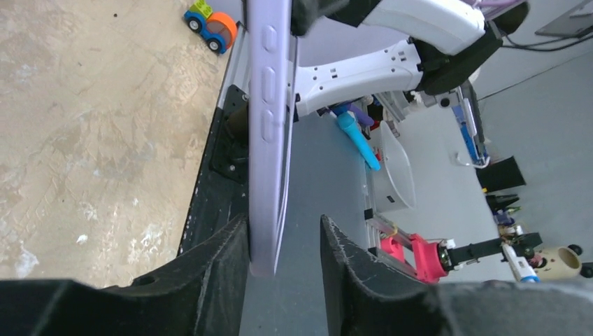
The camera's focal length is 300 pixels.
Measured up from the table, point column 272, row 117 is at 30.5 cm.
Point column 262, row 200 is 28.2 cm above the table.
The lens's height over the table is 36.9 cm.
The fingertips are 27.3 cm off the table.
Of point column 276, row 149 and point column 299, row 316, point column 299, row 316 is lower.
